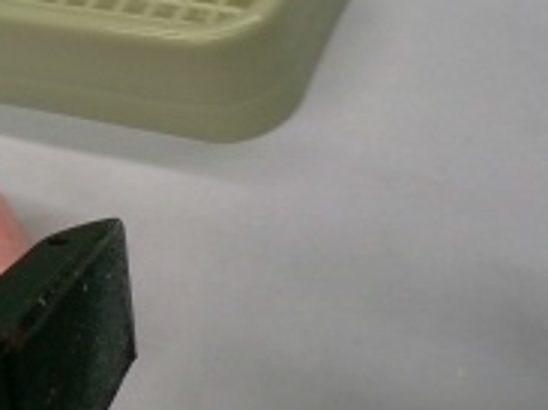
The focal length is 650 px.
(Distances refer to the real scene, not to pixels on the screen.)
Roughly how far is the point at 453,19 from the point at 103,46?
0.102 meters

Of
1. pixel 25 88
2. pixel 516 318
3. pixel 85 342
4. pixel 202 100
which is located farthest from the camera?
pixel 25 88

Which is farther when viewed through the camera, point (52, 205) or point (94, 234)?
point (52, 205)

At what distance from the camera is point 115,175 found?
0.584 ft

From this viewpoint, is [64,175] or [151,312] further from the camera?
[64,175]

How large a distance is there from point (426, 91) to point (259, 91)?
48 mm

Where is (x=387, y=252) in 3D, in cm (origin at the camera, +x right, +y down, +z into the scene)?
(2.7, 1.1, 15.1)

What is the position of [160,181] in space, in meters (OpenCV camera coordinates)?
(-0.029, -0.006, 0.174)

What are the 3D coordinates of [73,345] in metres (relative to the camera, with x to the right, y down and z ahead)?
(-0.024, 0.017, 0.080)

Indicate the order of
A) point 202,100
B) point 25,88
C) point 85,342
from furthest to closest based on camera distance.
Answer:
point 25,88 > point 202,100 > point 85,342

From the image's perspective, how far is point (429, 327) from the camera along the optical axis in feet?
0.453

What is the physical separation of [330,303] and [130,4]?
0.110 meters

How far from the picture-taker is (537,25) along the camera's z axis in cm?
19.0

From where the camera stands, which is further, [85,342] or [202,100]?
[202,100]

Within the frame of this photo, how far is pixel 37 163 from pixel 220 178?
0.053 m

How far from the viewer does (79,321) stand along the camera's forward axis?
82 mm

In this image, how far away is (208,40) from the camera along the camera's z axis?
0.157 meters

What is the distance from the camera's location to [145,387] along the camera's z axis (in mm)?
140

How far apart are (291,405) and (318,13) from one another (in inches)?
4.30

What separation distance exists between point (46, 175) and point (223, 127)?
0.050 m

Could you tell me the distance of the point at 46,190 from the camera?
0.178 meters

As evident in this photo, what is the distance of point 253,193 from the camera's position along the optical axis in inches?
6.59

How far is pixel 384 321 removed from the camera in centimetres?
14.1
